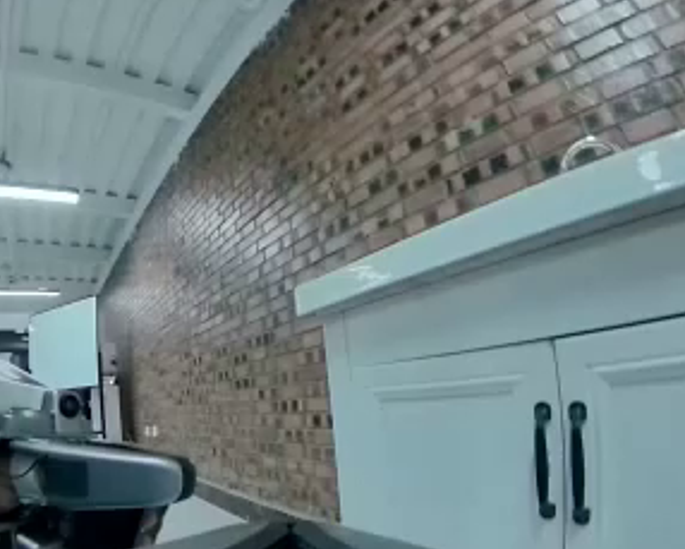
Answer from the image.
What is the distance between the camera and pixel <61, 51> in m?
~1.89 meters.
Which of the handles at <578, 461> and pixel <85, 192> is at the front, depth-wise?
The handles at <578, 461>.
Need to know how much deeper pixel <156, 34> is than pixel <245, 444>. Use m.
~0.45 meters.
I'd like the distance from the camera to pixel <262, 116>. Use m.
~1.76 meters.
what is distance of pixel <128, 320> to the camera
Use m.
~3.44 meters.
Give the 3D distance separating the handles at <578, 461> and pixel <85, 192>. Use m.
~4.39 meters.
